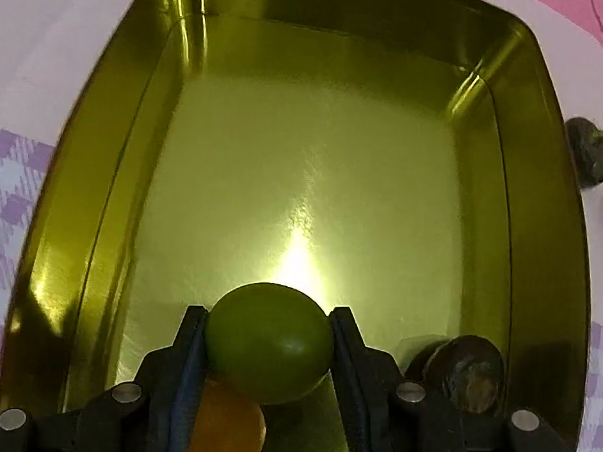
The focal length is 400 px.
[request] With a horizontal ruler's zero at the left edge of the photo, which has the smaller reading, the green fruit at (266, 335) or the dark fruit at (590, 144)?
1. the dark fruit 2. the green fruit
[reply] 2
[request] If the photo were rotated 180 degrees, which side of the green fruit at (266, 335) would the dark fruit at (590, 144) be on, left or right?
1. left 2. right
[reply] 1
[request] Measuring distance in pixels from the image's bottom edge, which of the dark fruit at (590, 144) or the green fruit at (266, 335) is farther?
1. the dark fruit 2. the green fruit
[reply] 1
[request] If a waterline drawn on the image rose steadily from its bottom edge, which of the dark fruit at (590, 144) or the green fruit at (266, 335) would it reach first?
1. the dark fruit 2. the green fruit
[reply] 2
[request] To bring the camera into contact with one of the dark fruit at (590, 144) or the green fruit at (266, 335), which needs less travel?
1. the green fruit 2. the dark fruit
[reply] 1
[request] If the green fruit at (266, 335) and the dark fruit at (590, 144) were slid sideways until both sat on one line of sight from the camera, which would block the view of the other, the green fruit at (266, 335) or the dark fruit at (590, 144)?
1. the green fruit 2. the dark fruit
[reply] 1
